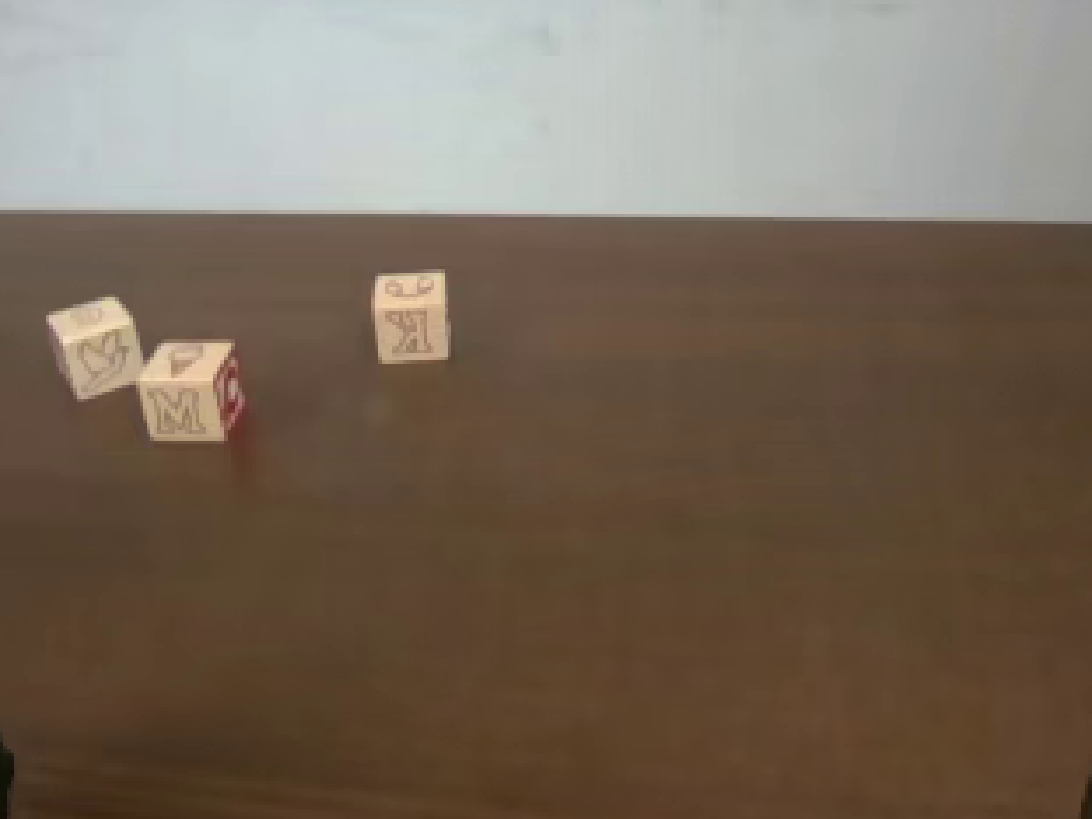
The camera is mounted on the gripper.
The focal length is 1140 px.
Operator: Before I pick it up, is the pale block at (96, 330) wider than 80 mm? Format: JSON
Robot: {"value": false}
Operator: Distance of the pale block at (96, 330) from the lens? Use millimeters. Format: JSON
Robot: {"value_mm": 473}
